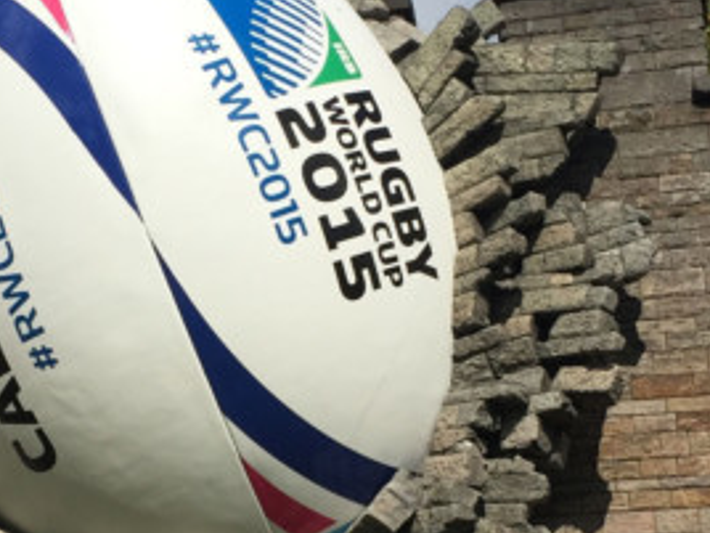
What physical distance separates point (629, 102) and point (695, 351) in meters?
1.19

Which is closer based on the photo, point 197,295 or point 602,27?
point 197,295

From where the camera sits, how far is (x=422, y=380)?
8140mm

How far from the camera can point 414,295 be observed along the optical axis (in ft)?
26.8

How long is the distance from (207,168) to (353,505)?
1401 millimetres

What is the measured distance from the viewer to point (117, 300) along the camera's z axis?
781 cm

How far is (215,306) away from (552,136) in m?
1.85

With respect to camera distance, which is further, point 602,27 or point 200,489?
point 602,27

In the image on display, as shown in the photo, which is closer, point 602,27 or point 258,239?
point 258,239

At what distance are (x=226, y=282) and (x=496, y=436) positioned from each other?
1304mm

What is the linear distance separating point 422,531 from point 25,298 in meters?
1.78

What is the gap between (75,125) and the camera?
7997mm

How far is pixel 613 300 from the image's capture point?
8.49 m

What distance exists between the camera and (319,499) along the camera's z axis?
786cm

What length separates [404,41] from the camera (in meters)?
9.14

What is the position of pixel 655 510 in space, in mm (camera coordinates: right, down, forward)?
(1199, 976, 8419)

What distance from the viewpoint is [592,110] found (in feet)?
29.2

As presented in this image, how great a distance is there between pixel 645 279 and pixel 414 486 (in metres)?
1.50

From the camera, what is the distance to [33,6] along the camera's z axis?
8.24m

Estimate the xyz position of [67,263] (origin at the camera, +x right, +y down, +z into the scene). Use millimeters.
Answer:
(-1105, -10, 7903)

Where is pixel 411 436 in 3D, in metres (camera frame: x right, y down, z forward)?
(0.22, 0.66, 8.08)
